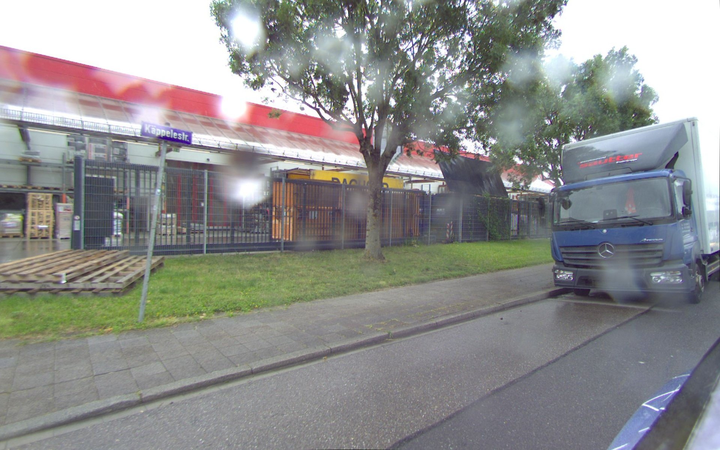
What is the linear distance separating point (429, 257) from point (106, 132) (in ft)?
49.8

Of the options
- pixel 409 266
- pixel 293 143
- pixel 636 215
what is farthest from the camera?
pixel 293 143

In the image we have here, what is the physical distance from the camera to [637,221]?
26.6 ft

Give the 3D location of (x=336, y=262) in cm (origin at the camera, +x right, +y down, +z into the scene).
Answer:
(-52, 115, 1059)

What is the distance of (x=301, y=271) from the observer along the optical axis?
9.15 metres

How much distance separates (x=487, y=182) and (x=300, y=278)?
17.2m

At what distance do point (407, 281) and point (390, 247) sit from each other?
6.09 m

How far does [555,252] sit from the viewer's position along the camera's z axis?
8018mm

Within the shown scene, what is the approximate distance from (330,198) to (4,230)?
14587mm

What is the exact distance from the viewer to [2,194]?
58.3 ft

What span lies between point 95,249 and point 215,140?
13209mm

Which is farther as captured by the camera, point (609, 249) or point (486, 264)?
point (486, 264)

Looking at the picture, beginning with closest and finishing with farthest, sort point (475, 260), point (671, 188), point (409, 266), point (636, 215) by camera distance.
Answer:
point (671, 188) → point (636, 215) → point (409, 266) → point (475, 260)

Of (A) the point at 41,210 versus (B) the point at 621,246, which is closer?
(B) the point at 621,246

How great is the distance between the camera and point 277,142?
1110 inches

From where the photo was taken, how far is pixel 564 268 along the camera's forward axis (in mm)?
7899

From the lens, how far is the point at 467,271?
10.6 m

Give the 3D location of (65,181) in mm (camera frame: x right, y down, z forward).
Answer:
(-15508, -2034, 19943)

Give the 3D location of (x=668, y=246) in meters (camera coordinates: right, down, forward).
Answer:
(5.54, 0.44, 6.58)

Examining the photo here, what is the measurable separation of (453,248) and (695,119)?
8764 mm

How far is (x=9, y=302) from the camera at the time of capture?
5229 millimetres

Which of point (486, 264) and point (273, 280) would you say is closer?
point (273, 280)

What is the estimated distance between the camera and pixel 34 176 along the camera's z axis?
19.1 metres
